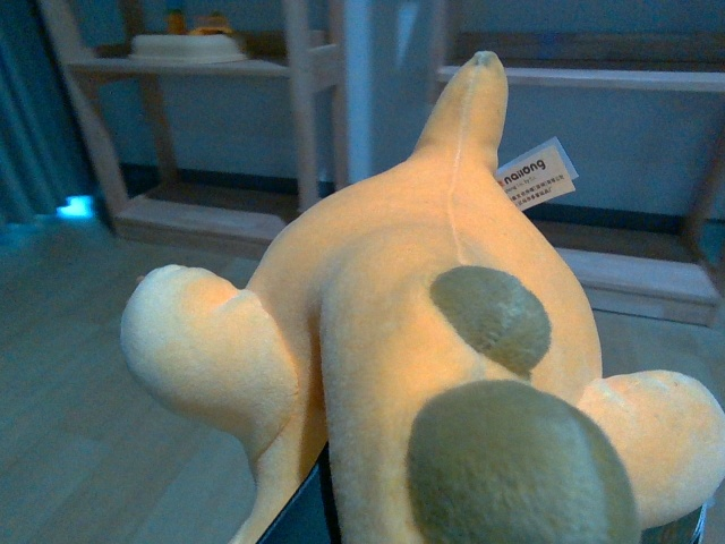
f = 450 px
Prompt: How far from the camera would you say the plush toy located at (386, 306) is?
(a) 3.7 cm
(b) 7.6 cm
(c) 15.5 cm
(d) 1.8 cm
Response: (b) 7.6 cm

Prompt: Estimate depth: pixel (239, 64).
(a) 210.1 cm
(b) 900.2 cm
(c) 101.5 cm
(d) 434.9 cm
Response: (c) 101.5 cm

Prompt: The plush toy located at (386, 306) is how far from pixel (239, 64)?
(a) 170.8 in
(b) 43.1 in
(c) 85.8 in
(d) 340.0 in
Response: (b) 43.1 in

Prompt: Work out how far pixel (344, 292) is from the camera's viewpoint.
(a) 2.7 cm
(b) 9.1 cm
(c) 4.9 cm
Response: (b) 9.1 cm

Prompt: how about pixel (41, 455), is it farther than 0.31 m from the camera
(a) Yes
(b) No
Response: (a) Yes

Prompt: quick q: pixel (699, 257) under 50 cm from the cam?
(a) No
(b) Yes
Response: (a) No

